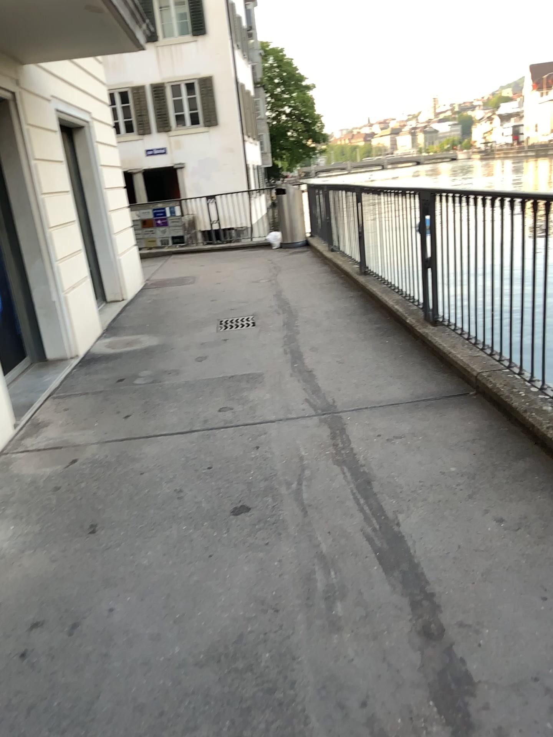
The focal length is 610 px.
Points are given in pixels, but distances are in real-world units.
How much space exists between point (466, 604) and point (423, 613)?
0.14 meters

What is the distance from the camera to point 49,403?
4250mm

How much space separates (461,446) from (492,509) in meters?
0.57

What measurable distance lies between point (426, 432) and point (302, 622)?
1.48 m

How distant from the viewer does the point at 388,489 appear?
2680 mm

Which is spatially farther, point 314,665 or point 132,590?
point 132,590

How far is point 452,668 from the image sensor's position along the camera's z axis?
5.65ft

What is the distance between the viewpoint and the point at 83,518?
2.72m

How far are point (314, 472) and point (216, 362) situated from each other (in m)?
2.02

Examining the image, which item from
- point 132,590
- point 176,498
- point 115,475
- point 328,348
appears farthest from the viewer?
point 328,348

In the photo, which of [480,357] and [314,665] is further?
[480,357]

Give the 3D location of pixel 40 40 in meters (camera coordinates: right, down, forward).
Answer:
(-1.70, -2.34, 4.39)

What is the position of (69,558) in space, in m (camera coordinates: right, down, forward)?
(-0.83, 0.77, 2.44)

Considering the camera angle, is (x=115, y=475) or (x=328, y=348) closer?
(x=115, y=475)

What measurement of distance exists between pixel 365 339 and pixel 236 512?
8.36ft

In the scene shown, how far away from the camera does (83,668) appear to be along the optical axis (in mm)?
1878

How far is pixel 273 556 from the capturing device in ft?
7.60

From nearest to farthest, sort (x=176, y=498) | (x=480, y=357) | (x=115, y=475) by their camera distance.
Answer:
(x=176, y=498) < (x=115, y=475) < (x=480, y=357)

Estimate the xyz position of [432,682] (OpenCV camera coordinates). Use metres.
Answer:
(0.42, 0.87, 1.68)

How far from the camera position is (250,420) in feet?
11.9

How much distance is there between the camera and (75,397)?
431 centimetres

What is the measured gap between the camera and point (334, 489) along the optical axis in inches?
108

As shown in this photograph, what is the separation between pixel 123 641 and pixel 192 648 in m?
0.24
